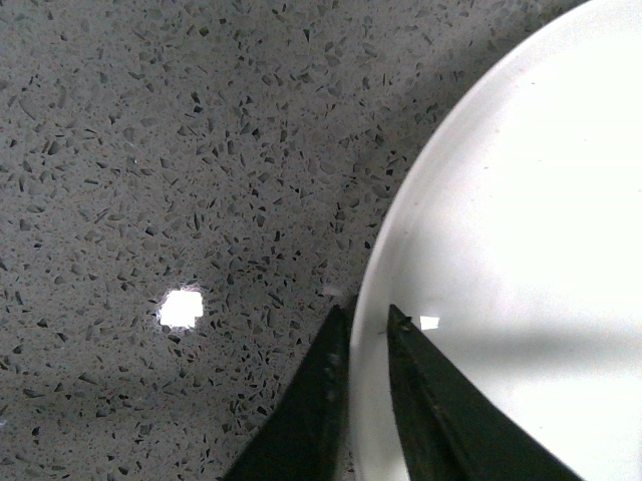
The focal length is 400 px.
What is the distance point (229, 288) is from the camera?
3.83 inches

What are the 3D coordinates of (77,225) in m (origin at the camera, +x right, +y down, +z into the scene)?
(-0.056, -0.005, 0.091)

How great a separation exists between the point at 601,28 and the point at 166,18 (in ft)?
0.347

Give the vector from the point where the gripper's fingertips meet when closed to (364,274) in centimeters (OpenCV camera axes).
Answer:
(0.1, -1.1, 0.0)

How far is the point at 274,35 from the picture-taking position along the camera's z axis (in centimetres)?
9.6

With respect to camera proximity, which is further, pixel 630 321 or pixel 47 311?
pixel 630 321

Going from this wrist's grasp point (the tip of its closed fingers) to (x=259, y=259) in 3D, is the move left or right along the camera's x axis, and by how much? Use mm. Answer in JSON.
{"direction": "left", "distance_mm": 25}

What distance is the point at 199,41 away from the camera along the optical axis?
0.094 metres

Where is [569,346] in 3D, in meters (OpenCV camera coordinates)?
(0.068, 0.027, 0.109)

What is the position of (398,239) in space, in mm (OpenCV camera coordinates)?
(19, -2, 98)

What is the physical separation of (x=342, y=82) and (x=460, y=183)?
0.039 meters

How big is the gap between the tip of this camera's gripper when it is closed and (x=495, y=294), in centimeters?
3.6

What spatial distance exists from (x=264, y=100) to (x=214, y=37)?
0.019 m

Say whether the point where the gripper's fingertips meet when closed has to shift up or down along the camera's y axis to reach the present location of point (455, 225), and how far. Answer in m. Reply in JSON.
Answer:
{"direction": "up", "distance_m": 0.024}

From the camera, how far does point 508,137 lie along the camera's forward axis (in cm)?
10.0

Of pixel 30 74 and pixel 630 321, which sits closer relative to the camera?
pixel 30 74

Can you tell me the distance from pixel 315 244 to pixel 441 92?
0.051 m

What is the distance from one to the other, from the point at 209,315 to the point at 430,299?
55 mm

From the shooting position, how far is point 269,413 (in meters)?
0.101

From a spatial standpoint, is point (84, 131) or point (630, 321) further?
point (630, 321)

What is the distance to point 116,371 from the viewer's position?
9.4cm

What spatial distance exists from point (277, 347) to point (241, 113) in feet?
0.189

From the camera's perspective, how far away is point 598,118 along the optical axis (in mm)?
103

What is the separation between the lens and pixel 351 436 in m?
0.096

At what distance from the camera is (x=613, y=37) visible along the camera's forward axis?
10.0cm
